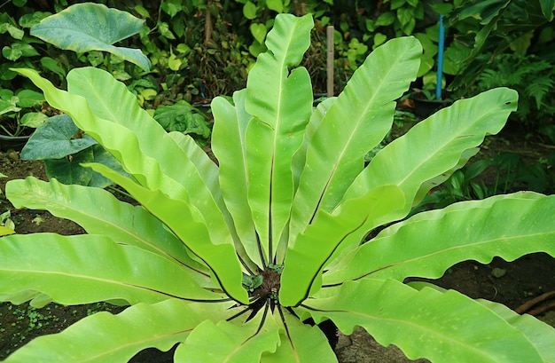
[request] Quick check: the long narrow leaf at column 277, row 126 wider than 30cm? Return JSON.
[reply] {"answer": false}
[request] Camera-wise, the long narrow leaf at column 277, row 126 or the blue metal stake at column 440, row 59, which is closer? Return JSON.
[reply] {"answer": "long narrow leaf"}
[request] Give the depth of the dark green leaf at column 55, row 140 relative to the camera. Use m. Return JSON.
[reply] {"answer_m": 2.26}
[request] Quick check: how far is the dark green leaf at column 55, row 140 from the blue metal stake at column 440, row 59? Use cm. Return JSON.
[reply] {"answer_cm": 281}
